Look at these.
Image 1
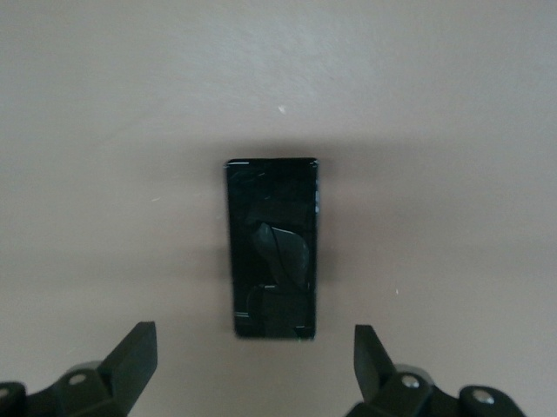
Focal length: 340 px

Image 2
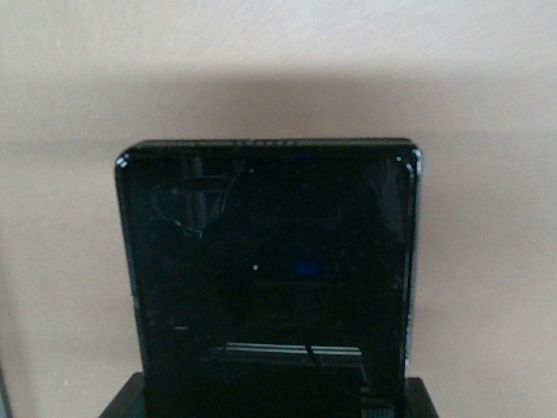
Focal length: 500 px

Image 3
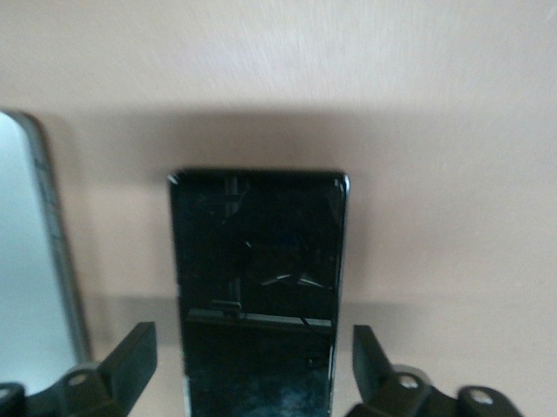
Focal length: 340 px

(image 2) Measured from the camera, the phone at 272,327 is 12.5 cm away.
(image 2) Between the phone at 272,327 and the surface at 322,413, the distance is 2.8 cm.
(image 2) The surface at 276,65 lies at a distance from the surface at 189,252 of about 7.9 cm.
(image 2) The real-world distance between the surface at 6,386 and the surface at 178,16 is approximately 17.2 cm.
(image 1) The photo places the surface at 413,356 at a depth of 30.6 cm.
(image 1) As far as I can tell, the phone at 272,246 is 26.5 cm from the camera.
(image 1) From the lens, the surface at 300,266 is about 26.9 cm away.
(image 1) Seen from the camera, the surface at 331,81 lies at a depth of 24.3 cm.
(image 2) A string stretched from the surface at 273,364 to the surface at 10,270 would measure 13.1 cm.
